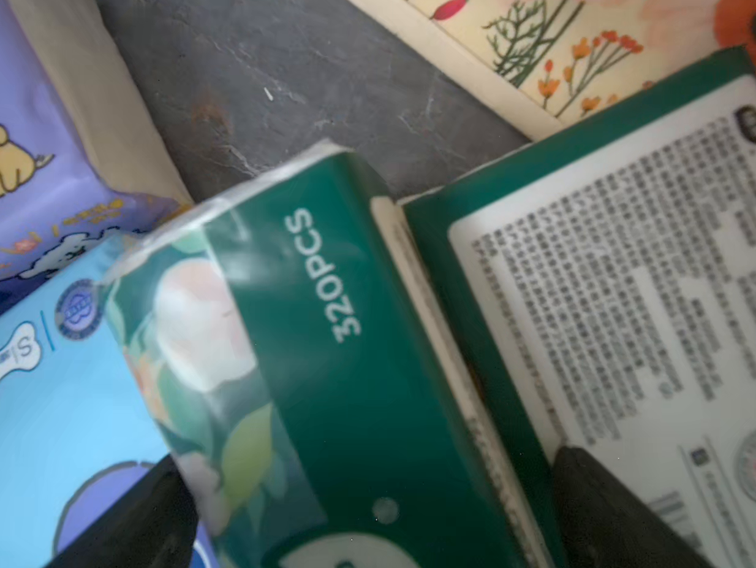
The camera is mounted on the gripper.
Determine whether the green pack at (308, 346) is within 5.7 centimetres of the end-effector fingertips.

Yes.

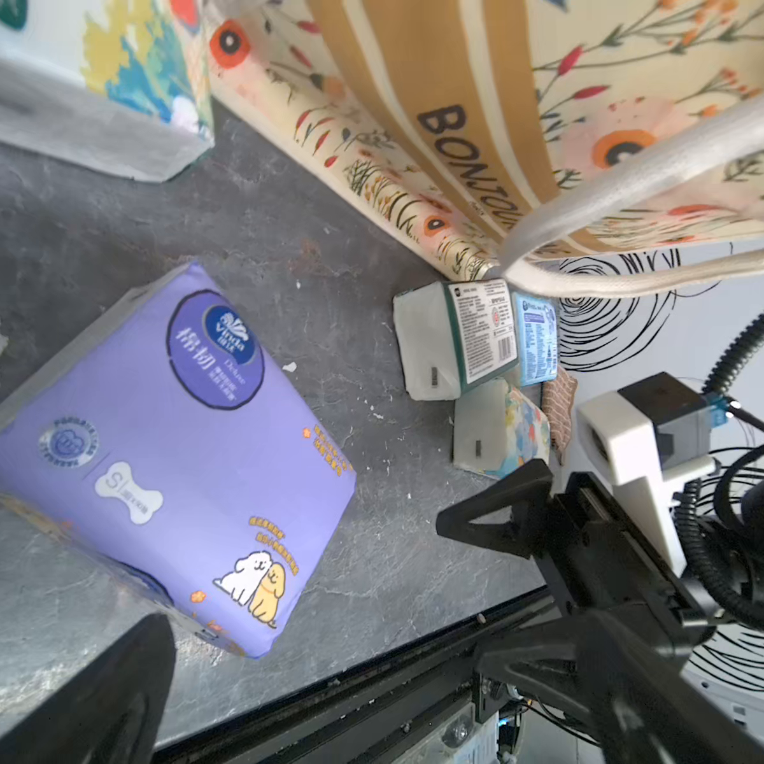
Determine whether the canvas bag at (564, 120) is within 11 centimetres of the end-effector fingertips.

No.

